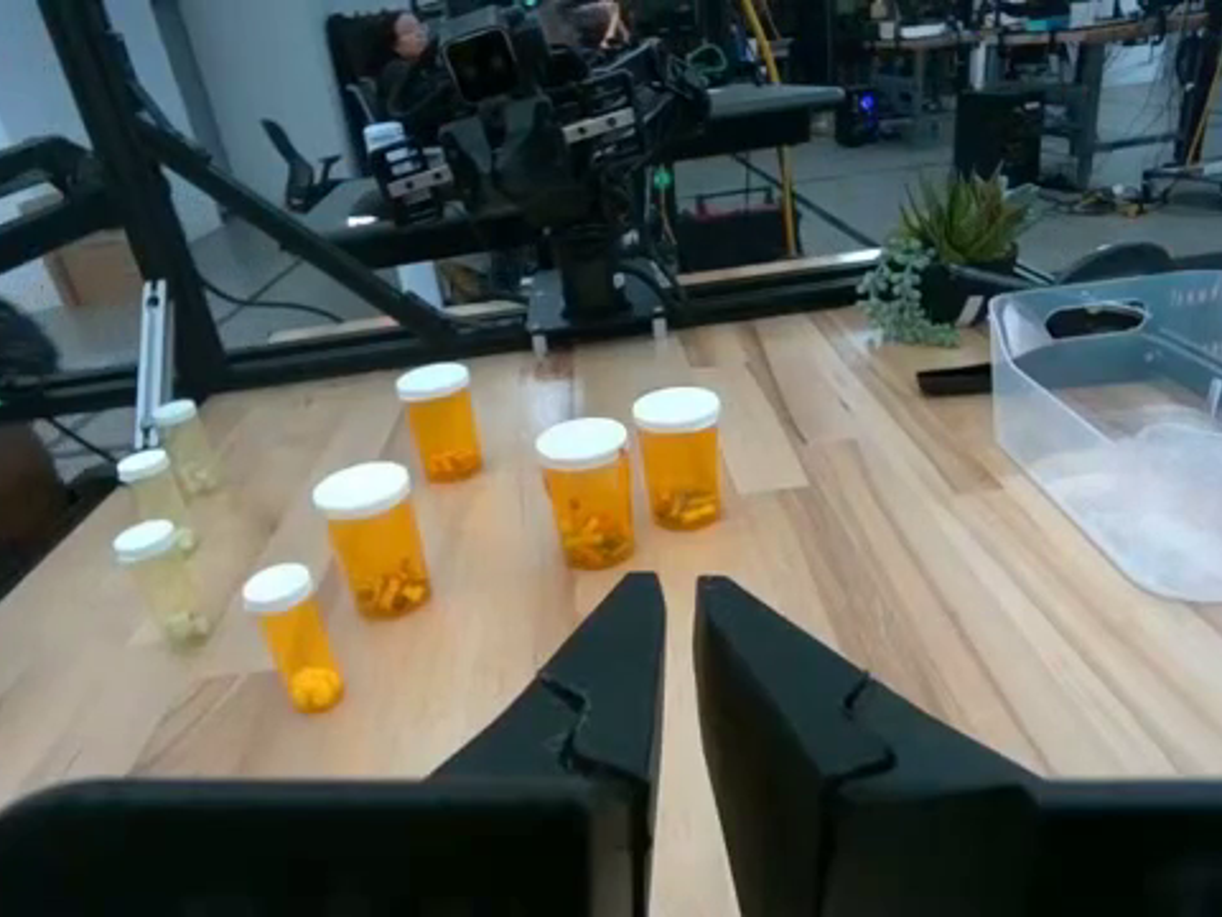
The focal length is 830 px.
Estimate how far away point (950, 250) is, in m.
0.610
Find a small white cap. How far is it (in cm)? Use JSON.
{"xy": [362, 492], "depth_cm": 38.5}
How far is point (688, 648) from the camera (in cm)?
35.6
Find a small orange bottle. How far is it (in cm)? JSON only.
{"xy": [276, 594], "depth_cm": 32.6}
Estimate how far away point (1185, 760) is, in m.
0.274
